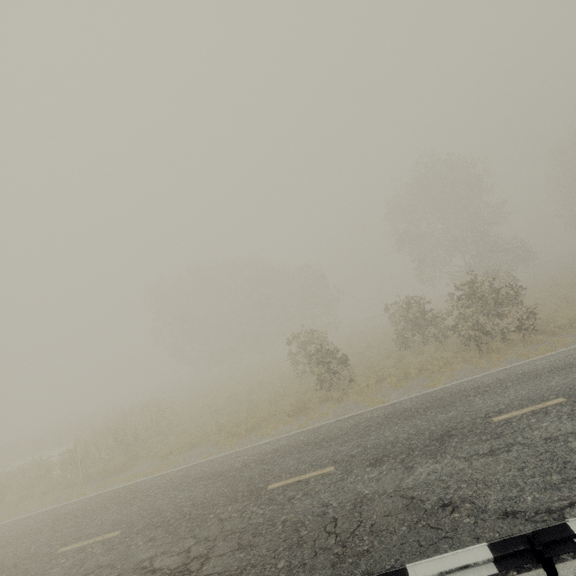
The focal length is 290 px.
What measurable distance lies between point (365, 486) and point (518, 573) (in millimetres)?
2876

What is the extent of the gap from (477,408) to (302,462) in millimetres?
5065

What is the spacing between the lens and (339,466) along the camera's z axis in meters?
7.23

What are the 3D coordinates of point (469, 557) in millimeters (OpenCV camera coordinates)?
(2110, 3137, 3352)

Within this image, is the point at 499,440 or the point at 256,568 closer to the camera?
the point at 256,568

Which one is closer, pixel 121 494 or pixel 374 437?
pixel 374 437

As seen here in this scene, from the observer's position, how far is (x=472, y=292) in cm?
1401

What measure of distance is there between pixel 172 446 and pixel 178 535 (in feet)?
25.3

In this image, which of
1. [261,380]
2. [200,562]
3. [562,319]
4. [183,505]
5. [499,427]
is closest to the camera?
[200,562]

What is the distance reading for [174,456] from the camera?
13.2 m

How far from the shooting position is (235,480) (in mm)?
8352

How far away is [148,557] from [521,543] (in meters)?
6.93

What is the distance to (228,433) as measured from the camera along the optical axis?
13305 mm

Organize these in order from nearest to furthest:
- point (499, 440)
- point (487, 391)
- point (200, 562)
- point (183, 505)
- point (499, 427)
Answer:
point (200, 562) → point (499, 440) → point (499, 427) → point (183, 505) → point (487, 391)

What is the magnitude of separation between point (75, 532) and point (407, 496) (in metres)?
9.44

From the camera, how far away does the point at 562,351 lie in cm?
1022

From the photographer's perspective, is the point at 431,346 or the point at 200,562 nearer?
the point at 200,562

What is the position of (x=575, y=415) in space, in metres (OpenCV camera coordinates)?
(6.22, 2.76, 6.23)

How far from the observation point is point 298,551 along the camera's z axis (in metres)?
5.06

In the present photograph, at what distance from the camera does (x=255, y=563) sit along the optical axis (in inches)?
201
